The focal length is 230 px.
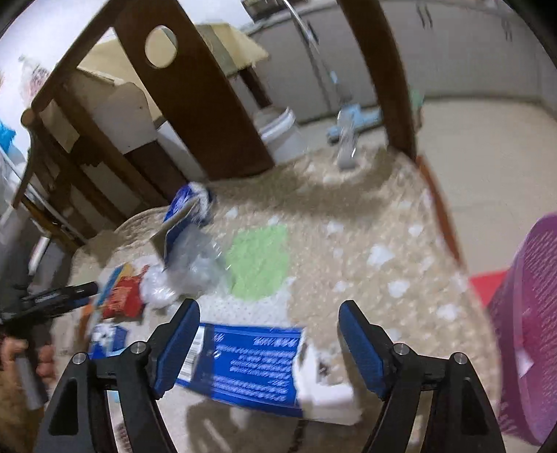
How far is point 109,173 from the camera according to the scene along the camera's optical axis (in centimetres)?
31.3

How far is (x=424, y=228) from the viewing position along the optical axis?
0.419 feet

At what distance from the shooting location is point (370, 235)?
0.498 ft

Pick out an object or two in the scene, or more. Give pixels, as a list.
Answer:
- purple basket (529, 337)

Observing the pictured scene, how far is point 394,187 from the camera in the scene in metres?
0.169

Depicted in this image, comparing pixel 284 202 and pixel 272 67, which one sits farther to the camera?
pixel 272 67

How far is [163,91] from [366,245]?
0.816 feet

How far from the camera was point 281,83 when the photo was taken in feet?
3.888

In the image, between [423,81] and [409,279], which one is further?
[423,81]

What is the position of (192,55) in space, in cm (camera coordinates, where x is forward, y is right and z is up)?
(15.8, -7.9, 16.7)

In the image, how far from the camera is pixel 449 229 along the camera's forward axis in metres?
0.136

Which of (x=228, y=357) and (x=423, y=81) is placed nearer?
(x=228, y=357)

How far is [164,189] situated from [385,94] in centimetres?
35.3

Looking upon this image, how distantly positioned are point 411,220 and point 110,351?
1.010 ft

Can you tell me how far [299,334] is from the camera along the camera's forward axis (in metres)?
0.127

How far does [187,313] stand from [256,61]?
1.036 metres

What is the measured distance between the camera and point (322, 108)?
1.280 metres

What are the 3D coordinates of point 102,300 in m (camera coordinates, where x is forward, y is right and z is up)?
(0.266, -0.283, -0.115)
